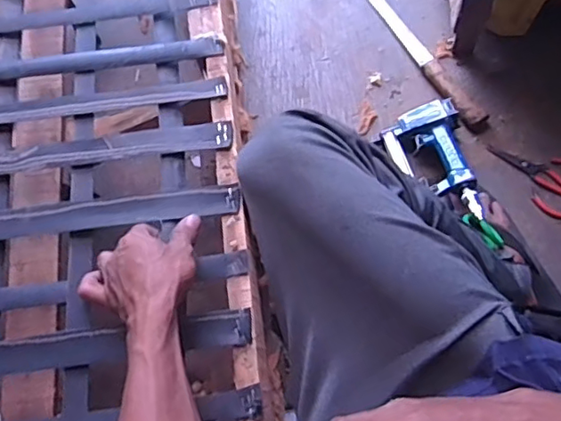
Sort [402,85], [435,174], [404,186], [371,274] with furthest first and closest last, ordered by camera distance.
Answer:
[402,85] → [435,174] → [404,186] → [371,274]

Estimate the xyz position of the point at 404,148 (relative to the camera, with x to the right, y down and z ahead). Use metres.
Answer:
(0.204, -0.103, 0.922)

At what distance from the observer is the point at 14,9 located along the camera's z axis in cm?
73.2

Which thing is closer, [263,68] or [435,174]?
[435,174]

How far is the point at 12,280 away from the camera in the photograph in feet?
2.32

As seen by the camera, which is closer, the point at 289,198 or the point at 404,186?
the point at 289,198

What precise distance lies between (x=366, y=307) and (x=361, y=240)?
0.216 ft

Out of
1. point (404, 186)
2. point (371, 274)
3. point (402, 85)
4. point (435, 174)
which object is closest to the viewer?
point (371, 274)

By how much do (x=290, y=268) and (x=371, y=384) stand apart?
5.37 inches

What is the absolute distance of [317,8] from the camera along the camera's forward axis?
3.484 feet

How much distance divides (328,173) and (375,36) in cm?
54.8

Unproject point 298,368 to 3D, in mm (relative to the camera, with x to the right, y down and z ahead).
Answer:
(21, 162, 608)

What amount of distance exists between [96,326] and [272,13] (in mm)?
695

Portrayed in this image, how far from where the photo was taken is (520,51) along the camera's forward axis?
1.01 metres

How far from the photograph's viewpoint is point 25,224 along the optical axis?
0.63 meters

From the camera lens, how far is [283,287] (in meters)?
0.61

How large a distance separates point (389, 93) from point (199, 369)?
54.9cm

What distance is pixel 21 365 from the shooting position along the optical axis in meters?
0.58

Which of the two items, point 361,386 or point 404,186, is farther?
point 404,186

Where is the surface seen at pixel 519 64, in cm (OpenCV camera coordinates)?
(43.4, -26.5, 100.6)

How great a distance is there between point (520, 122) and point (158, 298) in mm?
719

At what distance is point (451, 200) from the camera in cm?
87.3

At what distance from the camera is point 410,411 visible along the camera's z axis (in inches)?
16.46
